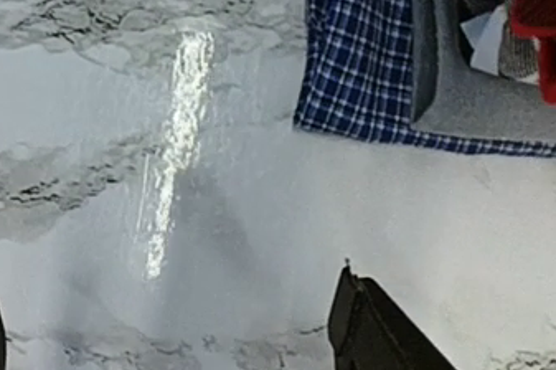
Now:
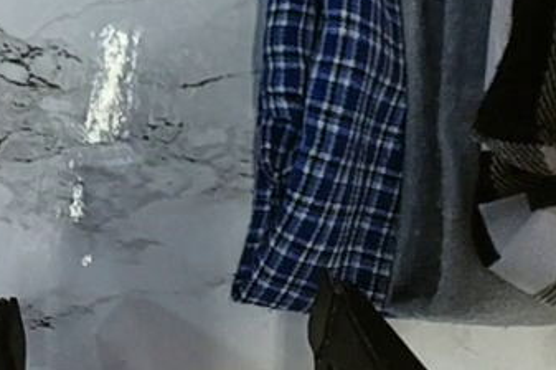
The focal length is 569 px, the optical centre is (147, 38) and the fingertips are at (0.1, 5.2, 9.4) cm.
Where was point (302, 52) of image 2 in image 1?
out of view
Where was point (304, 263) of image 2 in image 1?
[343, 85]
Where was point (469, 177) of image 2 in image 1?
[453, 9]
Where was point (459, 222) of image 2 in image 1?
[449, 39]
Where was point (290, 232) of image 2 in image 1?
[331, 59]
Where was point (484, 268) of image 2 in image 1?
[468, 67]
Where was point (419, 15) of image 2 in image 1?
out of view
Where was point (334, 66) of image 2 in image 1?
out of view
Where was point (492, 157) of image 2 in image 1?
out of view
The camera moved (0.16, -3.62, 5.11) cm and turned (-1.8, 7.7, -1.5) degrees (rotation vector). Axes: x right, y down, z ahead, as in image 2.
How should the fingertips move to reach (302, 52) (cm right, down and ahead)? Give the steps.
In image 1: out of view, so can't triangulate
Depth: about 11.3 cm
Right of the camera = (x - centre x) * depth / focal length = (302 - 147) * 11.3 / 569 = 3.1 cm
Down from the camera = (y - centre y) * depth / focal length = (52 - 38) * 11.3 / 569 = 0.3 cm
Offset = (right, down, depth) - fingertips = (3.1, 0.3, 11.3) - (0.1, 5.2, 9.4) = (3.0, -4.9, 1.9) cm
If I closed now, would that point be between the fingertips? no
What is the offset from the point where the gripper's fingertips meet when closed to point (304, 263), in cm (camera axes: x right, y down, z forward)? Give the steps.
In image 1: (343, 85)
Lens distortion: too large to triangulate
Depth: about 10.6 cm
Right of the camera: about 3.2 cm
Down from the camera: about 4.5 cm
Offset = (right, down, depth) - fingertips = (3.2, 4.5, 10.6) - (0.1, 5.2, 9.4) = (3.1, -0.7, 1.2) cm
If I closed now, would that point be between the fingertips? maybe
